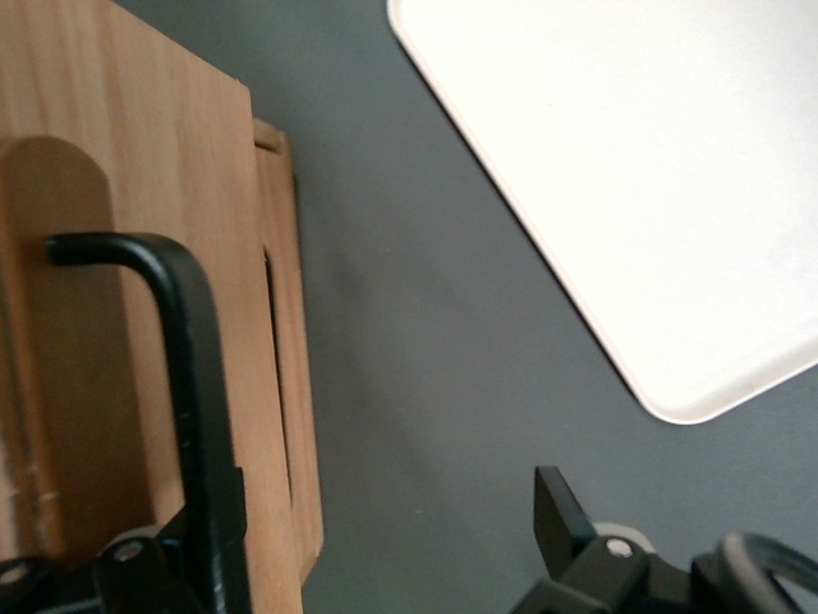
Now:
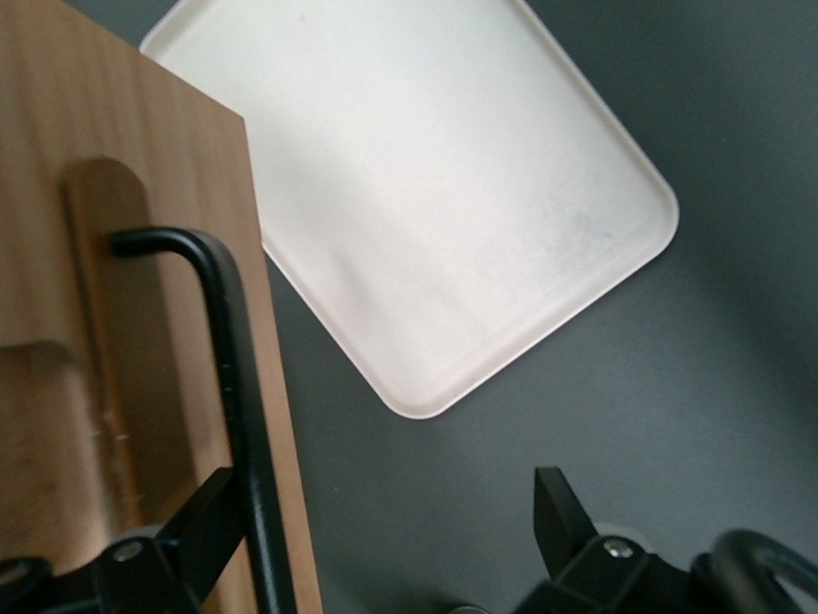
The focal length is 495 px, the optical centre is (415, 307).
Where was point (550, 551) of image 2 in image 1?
on the gripper
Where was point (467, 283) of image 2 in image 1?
[756, 274]
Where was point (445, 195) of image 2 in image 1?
[744, 171]
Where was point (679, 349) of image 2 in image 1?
out of view
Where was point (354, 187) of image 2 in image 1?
[633, 156]
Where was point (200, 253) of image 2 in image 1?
moved
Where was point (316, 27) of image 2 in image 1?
out of view
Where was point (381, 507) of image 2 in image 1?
[615, 519]
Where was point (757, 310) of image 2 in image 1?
out of view
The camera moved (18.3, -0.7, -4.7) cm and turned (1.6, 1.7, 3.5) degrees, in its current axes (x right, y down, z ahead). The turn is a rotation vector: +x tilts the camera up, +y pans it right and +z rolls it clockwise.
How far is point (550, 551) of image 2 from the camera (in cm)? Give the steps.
Match in image 1: it moves with the camera, so can't triangulate
Depth ≈ 11.5 cm
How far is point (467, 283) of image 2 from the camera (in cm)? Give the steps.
Match in image 1: (756, 274)
Lens distortion: small
Corrected for the turn = (756, 274) rotated by (-1.6, -1.7, -3.5) degrees = (732, 269)
Shift in x = 732 - 467 = 265 px
Pixels from centre = 732 - 415 = 317 px
Depth = (focal length × move right - pixels from centre × move ahead) / shift = (495 × 18.3 - 317 × (-4.7)) / 265 = (9058.5 - (-1489.9)) / 265 = 10548.4 / 265 = 39.8 cm
